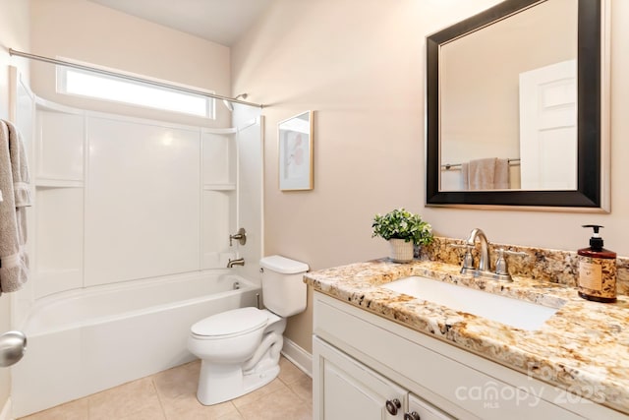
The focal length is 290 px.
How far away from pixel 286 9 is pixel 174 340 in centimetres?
256

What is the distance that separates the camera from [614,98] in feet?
2.71

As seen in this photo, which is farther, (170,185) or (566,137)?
(170,185)

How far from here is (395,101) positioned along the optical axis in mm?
1406

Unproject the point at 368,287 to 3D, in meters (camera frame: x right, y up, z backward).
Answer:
(0.17, -0.25, -0.92)

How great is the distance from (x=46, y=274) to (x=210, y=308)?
4.25ft

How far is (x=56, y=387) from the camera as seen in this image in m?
1.67

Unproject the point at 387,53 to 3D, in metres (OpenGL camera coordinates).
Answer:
(0.37, 0.78, -1.44)

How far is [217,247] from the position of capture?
3.14 m

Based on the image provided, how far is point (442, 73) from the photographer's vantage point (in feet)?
4.03

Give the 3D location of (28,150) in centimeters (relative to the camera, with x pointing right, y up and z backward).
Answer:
(-192, 40, -194)

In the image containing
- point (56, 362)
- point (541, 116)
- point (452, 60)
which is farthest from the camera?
point (56, 362)

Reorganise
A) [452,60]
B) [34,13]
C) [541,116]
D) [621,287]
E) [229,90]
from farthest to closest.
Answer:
[229,90], [34,13], [452,60], [541,116], [621,287]

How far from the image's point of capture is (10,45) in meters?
1.69

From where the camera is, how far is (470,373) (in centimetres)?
62

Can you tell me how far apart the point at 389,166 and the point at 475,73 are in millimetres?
511

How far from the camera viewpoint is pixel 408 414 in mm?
740

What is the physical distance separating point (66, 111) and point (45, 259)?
118 cm

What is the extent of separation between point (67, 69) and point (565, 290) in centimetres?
348

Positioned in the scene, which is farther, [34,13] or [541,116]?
[34,13]

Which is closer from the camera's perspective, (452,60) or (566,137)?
(566,137)

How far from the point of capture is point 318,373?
104 centimetres

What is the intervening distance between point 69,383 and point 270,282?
1286 mm
